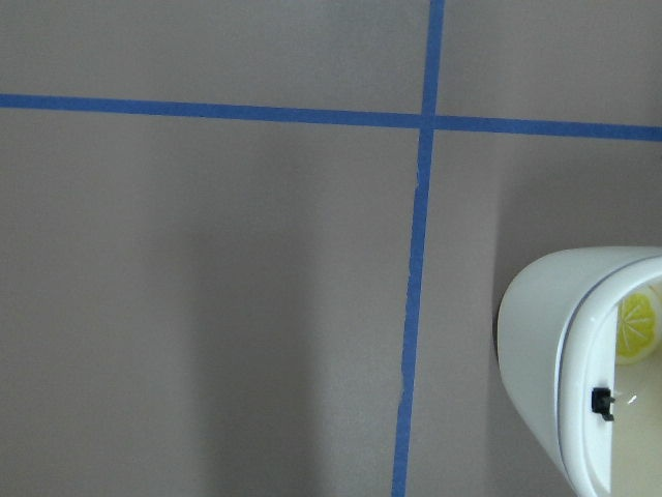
(1) From where this photo was taken, how far away is point (294, 194)?
Solution: 348 millimeters.
(2) please estimate depth for point (511, 206)
Solution: 340 millimeters.
(3) From where this photo was taken, how far away is point (316, 458)?
Solution: 357 millimeters.
(4) What distance is there between point (316, 458) and point (317, 136)?
Solution: 238 millimeters.
